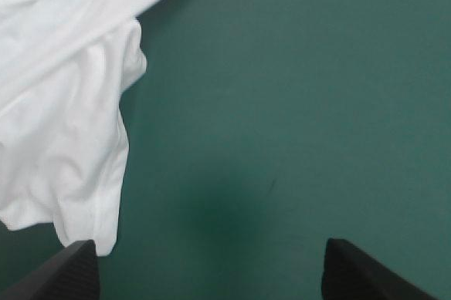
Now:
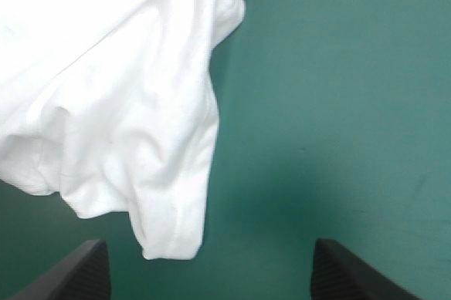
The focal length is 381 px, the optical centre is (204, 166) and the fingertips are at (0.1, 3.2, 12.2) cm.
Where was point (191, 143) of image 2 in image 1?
[106, 164]
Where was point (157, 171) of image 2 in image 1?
[77, 187]
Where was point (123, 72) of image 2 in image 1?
[46, 111]
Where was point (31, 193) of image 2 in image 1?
out of view
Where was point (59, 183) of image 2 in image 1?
out of view
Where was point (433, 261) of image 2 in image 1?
[282, 238]
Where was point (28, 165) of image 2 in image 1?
out of view
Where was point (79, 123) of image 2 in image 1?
[10, 152]
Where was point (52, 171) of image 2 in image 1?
out of view
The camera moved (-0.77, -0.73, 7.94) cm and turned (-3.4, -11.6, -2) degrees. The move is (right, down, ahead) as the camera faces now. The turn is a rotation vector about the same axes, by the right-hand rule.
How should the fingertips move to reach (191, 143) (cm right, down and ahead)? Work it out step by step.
Match in image 1: (106, 164)
Lens distortion: small
With the camera's turn undone = (106, 164) rotated by (3.4, 11.6, 2) degrees = (186, 140)
Parallax in x = 186 - 191 = -5 px, too small to triangulate
Estimated depth ≈ 24.0 cm
Right of the camera = (x - centre x) * depth / focal length = (191 - 204) * 24.0 / 381 = -0.8 cm
Down from the camera = (y - centre y) * depth / focal length = (143 - 166) * 24.0 / 381 = -1.4 cm
Offset = (right, down, depth) - fingertips = (-0.8, -1.4, 24.0) - (0.1, 3.2, 12.2) = (-0.9, -4.6, 11.8) cm
Between the fingers? no
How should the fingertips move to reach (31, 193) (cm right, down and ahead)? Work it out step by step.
Match in image 1: out of view, so can't triangulate
Estimated depth ≈ 27.0 cm
Right of the camera ≈ -12.1 cm
Down from the camera ≈ 1.9 cm
Offset = (right, down, depth) - fingertips = (-12.1, 1.9, 27.0) - (0.1, 3.2, 12.2) = (-12.2, -1.3, 14.8) cm
Between the fingers? no
